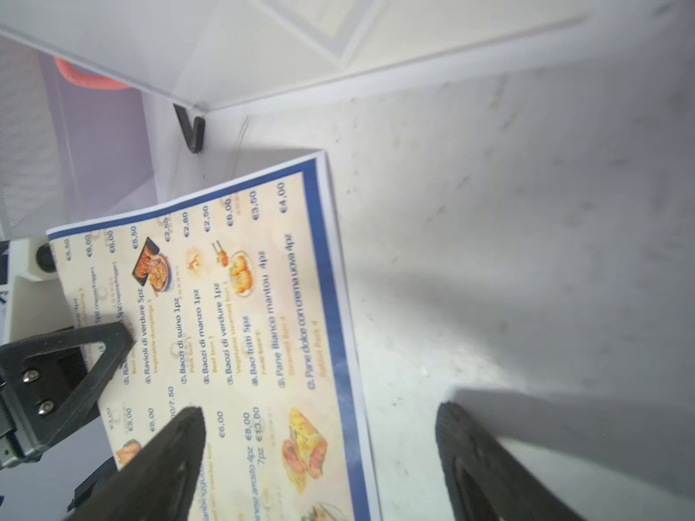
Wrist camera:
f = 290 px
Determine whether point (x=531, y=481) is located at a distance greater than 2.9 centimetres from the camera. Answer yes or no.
Yes.
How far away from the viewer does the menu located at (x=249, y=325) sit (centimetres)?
15.9
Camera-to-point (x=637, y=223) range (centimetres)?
6.4
